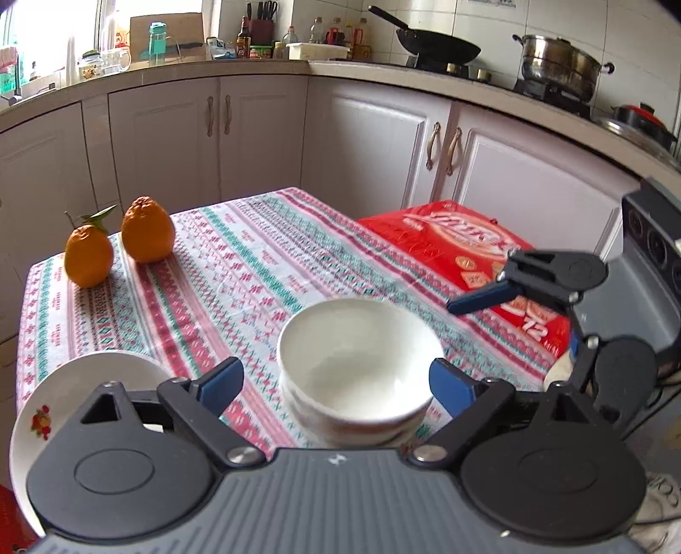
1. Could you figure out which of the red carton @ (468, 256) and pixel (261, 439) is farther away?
the red carton @ (468, 256)
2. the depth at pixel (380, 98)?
86.1 cm
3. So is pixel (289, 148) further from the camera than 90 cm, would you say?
yes
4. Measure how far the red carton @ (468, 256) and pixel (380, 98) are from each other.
63.6 cm
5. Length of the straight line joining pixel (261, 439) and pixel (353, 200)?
101.0 cm
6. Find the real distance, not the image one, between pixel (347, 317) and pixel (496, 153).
69.7 cm
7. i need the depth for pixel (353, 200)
113.4 cm
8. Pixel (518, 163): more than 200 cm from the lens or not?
no
